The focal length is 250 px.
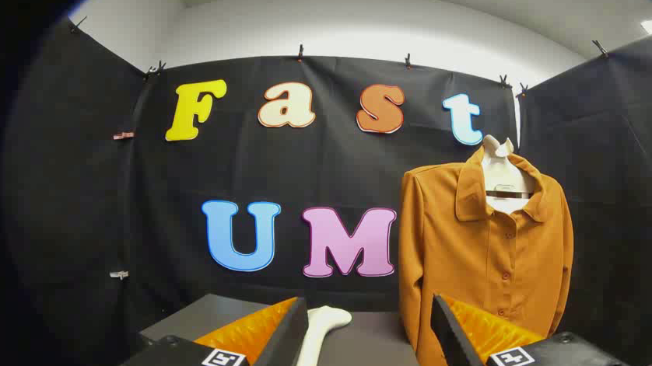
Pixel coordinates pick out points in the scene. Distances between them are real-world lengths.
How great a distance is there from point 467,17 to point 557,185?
153.0 cm

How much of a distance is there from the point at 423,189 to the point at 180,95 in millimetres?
1109

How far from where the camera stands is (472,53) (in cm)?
110.7

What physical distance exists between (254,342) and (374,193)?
0.920 metres

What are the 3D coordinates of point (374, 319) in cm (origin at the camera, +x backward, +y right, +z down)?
(-51.4, 10.1, 37.2)

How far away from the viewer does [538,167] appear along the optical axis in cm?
88.9

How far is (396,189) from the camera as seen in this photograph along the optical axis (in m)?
0.982

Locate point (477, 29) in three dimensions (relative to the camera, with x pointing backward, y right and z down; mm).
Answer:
(-1137, 899, -1172)

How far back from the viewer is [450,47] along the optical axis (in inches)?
43.63

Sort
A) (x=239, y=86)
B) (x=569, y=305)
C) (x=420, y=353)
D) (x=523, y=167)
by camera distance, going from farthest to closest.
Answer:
(x=239, y=86) > (x=569, y=305) > (x=523, y=167) > (x=420, y=353)

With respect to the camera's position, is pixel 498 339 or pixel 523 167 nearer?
pixel 498 339

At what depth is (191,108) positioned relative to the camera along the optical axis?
3.153ft

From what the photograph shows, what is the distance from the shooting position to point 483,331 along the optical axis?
0.077 m

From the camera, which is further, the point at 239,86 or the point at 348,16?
the point at 348,16

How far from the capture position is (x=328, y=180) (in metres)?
0.984

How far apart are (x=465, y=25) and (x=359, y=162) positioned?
1302 millimetres

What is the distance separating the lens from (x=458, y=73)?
1070mm

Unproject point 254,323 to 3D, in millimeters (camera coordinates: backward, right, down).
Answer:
(-105, -39, 78)

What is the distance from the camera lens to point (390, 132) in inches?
39.73

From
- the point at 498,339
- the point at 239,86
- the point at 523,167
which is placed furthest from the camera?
the point at 239,86

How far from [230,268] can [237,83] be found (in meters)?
0.875

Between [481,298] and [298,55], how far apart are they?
123.0 cm

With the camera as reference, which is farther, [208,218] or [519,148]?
[519,148]
